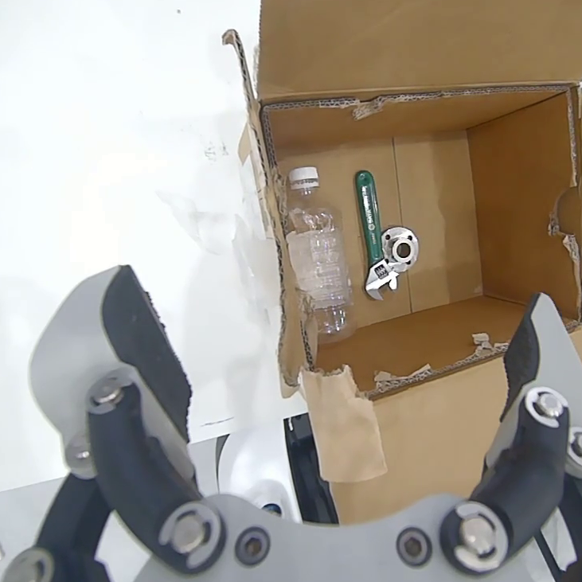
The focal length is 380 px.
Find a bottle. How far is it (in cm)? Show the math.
Position in the image: (314, 238)
Endpoints: (303, 167), (331, 341)
Apparent size = sqrt((331 - 303)**2 + (341 - 167)**2) = 176 px
Physical size ~ 18.8 cm
Depth = focal length * physical size / apparent size = 380 * 18.8 / 176 = 40.6 cm
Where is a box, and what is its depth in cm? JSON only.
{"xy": [427, 48], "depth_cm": 25.3}
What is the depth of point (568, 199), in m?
0.386
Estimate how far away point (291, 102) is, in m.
0.273
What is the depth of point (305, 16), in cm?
20.3
